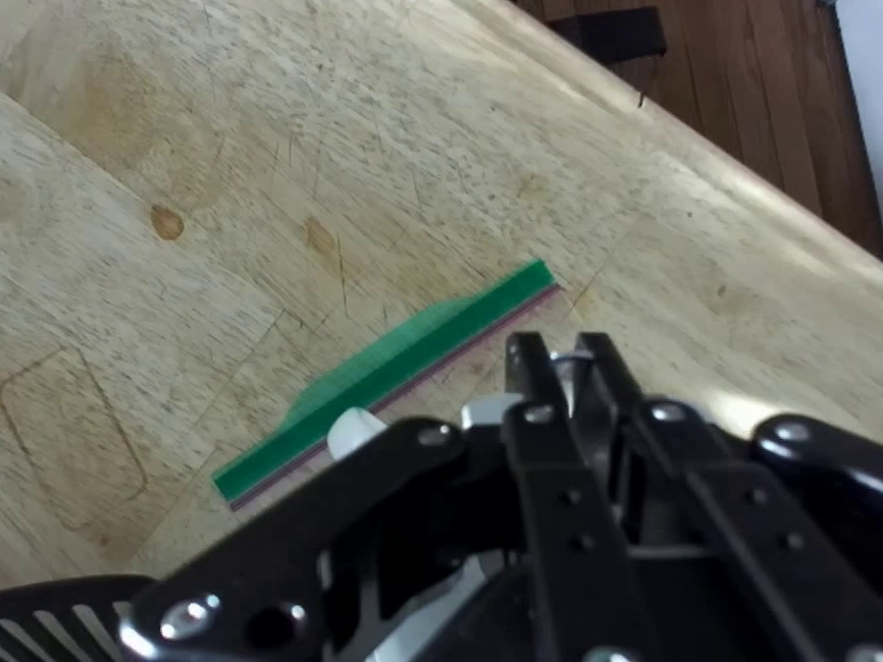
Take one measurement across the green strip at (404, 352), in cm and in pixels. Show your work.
True size ≈ 16.5 cm
Endpoints: (214, 481), (540, 260)
Apparent size = √((540 - 214)² + (481 - 260)²) = 394 px
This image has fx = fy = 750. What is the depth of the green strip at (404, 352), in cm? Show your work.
Distance from the camera = focal length · true size / apparent size = 750 · 16.5 / 394 = 31.4 cm
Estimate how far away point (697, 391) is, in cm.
31.0
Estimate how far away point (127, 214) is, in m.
0.33
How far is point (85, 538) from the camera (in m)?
0.31
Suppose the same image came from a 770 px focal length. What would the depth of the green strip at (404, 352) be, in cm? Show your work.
Distance from the camera = focal length · true size / apparent size = 770 · 16.5 / 394 = 32.2 cm
